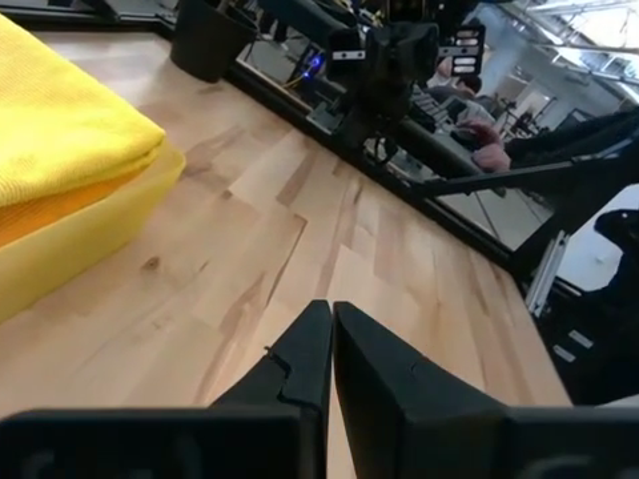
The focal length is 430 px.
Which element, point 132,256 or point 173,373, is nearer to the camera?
point 173,373

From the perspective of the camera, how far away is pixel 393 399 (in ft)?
0.201

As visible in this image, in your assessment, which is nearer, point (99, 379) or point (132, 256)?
point (99, 379)

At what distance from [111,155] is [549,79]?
4055 millimetres

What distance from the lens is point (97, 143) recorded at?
0.220 meters

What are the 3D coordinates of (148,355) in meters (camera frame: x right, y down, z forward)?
(-0.082, 0.056, 0.201)

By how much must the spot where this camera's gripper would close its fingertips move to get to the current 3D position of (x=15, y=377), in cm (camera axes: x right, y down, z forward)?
(-12.3, 3.4, 5.1)

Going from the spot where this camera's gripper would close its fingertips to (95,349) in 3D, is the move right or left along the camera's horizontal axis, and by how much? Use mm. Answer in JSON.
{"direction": "left", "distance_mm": 104}

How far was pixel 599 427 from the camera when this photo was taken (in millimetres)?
36

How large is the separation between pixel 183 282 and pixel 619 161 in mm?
704

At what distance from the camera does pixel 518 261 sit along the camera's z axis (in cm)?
69.2

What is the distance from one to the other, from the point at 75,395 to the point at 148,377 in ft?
0.106

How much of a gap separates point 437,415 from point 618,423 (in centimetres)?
2.2

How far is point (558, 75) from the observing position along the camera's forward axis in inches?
139.50

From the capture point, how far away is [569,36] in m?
3.695

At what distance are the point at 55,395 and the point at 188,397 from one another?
0.056 m

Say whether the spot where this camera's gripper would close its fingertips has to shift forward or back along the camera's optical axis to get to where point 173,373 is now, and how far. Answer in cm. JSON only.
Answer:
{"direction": "forward", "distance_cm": 9.2}

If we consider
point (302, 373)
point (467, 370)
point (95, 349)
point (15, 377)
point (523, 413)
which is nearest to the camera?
point (523, 413)

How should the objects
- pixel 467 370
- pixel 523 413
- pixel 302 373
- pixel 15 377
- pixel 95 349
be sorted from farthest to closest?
pixel 467 370 → pixel 95 349 → pixel 15 377 → pixel 302 373 → pixel 523 413

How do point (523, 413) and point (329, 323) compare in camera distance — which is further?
point (329, 323)

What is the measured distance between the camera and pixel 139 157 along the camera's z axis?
9.59 inches

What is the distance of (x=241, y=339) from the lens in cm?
24.2

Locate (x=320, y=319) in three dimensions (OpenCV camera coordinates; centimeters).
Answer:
(0.0, 1.7, 9.2)

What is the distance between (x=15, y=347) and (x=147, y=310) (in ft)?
0.206

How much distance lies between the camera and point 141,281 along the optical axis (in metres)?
0.228

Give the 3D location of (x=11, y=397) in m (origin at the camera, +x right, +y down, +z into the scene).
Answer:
(-0.118, 0.061, 0.156)

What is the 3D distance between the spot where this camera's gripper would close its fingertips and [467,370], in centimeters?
29.2
